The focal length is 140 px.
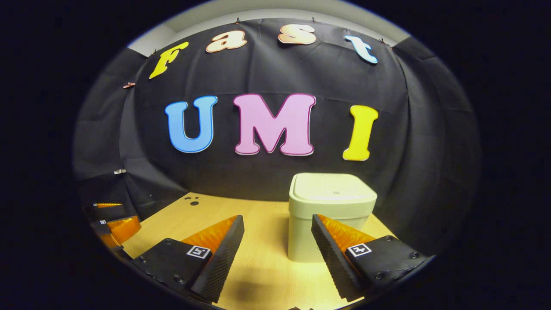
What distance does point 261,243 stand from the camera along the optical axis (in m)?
0.417

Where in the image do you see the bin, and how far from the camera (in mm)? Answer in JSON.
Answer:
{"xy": [330, 213], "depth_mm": 227}

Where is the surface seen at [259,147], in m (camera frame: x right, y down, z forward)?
(-0.069, -0.057, 0.610)

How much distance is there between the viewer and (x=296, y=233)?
263mm

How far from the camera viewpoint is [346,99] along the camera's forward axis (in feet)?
1.643

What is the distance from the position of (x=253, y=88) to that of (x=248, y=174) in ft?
1.500

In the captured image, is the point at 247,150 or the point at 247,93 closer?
the point at 247,93

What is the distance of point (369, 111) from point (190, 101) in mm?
855

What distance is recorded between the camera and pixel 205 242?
7.9cm

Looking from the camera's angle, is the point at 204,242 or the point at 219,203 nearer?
the point at 204,242

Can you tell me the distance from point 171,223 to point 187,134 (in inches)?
19.87

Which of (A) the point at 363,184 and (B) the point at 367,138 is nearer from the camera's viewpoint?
(A) the point at 363,184

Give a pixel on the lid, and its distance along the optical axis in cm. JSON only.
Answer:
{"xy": [332, 190], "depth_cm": 28.4}

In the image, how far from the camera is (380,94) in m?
0.465

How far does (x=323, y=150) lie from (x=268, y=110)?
0.310 meters

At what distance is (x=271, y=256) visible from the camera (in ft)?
1.138

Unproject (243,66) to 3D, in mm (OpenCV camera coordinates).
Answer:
(-144, -473, 478)

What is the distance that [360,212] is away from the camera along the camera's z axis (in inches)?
8.40

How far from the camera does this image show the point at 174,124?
1.770 feet
